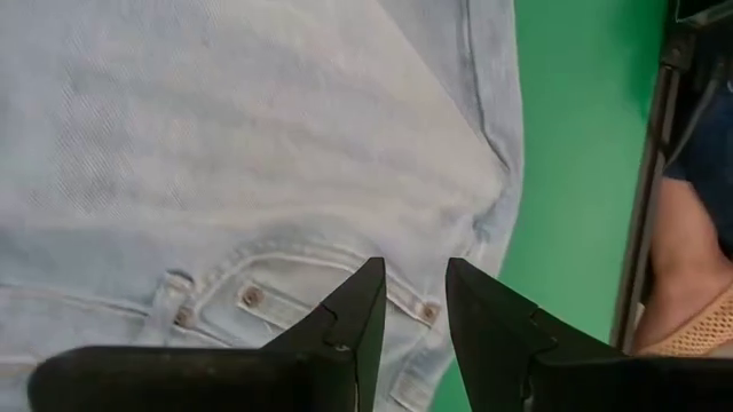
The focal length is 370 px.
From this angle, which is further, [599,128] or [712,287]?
[712,287]

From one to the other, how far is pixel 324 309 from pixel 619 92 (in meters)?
0.27

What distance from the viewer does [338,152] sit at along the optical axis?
20.9 centimetres

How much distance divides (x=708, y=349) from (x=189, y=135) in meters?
0.61

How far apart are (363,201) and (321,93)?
0.07m

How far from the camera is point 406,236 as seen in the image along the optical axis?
0.22 m

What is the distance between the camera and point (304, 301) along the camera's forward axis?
0.21 m

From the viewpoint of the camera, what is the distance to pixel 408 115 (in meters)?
0.22

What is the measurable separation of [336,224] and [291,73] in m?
0.09

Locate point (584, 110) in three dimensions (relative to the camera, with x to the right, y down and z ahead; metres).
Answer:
(0.144, -0.067, 0.247)

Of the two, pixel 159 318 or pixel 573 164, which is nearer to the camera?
pixel 159 318

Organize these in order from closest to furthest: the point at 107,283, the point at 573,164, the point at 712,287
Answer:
the point at 107,283
the point at 573,164
the point at 712,287

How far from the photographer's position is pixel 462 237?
23.3 cm

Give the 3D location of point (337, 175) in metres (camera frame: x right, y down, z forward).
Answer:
(-0.018, -0.019, 0.209)

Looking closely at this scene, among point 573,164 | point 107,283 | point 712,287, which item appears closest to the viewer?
point 107,283

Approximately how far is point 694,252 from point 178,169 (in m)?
0.56

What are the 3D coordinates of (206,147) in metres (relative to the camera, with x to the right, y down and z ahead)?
(-0.084, -0.032, 0.190)

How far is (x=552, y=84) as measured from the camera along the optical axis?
0.24 meters

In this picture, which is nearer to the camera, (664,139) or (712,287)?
(664,139)

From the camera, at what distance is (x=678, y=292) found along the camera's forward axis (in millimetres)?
465

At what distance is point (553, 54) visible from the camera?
0.24 m

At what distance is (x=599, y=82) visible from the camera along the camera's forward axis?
248mm

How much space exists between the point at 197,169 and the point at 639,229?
28.7 cm
